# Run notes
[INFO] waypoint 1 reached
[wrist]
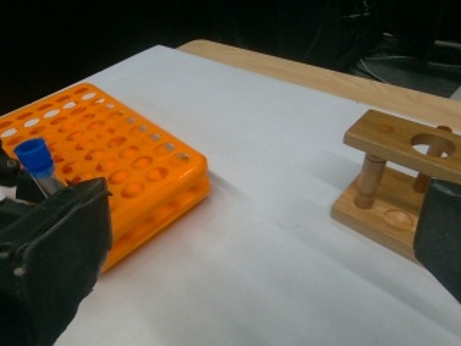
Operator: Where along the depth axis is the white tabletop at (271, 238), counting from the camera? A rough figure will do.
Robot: 25cm
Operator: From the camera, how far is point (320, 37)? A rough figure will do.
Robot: 148cm
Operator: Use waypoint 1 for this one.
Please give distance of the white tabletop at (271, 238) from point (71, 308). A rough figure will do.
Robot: 19cm
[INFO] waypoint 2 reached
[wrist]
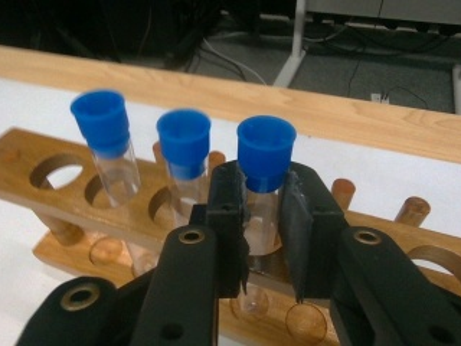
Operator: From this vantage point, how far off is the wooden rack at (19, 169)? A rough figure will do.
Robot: 14cm
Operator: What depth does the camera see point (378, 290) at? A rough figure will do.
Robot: 5cm
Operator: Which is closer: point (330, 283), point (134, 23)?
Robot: Point (330, 283)
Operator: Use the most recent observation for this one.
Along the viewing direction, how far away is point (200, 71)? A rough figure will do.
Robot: 161cm
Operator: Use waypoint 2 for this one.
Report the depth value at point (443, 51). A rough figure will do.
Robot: 161cm
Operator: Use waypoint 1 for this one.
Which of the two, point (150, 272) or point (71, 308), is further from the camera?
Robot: Point (150, 272)
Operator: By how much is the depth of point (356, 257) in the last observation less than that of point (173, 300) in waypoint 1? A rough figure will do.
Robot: 16cm
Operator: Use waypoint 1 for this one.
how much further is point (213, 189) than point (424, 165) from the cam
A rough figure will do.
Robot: 12cm
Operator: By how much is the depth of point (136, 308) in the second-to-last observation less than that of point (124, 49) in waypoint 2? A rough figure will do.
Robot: 124cm
